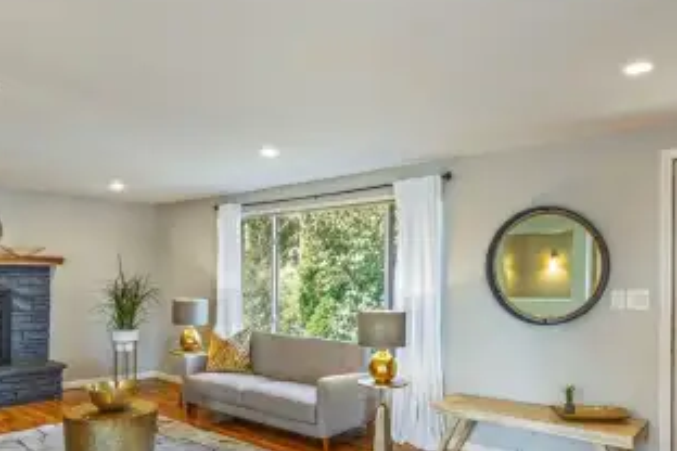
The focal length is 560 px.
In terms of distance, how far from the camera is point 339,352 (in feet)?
15.8

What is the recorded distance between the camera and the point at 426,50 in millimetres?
2515

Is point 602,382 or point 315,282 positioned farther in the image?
point 315,282

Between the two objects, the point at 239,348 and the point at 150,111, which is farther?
the point at 239,348

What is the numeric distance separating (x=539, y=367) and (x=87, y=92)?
132 inches

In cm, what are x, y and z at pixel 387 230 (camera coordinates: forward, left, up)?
(509, -44, -8)

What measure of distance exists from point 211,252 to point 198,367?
1.59 meters

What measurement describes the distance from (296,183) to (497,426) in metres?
2.99

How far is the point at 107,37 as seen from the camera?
94.0 inches

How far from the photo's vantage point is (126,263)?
719 centimetres

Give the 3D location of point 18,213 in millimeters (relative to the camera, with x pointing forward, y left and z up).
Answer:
(6311, 3567, 88)

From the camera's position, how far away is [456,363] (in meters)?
4.34

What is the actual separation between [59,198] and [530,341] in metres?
5.47

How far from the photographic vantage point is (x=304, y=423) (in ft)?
14.1

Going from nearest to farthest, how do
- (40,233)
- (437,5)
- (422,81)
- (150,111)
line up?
1. (437,5)
2. (422,81)
3. (150,111)
4. (40,233)

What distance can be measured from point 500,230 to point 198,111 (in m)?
2.30

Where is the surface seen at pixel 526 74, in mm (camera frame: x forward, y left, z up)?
(2762, -894, 693)

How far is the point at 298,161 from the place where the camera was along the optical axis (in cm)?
469

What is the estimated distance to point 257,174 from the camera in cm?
523

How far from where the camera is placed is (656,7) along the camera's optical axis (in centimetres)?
210

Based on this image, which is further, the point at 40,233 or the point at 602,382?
the point at 40,233

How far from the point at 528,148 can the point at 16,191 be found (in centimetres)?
539

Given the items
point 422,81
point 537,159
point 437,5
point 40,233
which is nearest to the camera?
point 437,5
